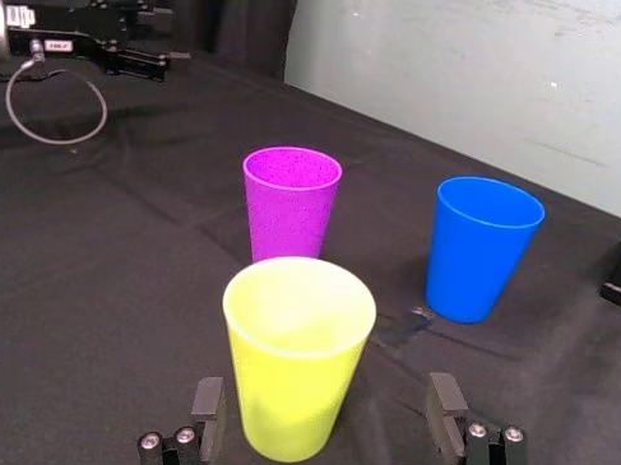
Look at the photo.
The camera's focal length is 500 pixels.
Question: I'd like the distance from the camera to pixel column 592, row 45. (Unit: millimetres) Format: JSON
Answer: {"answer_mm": 685}

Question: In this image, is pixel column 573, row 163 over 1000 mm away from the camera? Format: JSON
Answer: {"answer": false}

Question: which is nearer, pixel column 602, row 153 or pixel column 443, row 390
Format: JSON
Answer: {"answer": "pixel column 443, row 390"}

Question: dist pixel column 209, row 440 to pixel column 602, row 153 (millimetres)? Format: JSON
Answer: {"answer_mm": 739}

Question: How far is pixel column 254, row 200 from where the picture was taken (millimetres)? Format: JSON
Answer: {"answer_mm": 314}

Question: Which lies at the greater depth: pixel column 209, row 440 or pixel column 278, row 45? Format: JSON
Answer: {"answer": "pixel column 278, row 45"}

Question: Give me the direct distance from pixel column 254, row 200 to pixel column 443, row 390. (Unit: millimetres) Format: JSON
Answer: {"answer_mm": 182}

